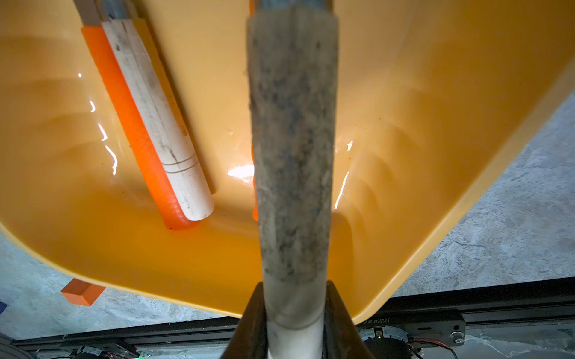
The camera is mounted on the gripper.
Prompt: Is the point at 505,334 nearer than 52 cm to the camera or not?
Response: Yes.

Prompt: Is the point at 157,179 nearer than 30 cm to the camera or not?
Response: Yes.

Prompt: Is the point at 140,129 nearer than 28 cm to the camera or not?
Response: Yes.

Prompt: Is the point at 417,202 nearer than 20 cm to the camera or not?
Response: Yes.

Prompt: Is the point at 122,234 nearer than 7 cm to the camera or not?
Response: No.

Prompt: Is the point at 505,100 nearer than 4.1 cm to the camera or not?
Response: No.

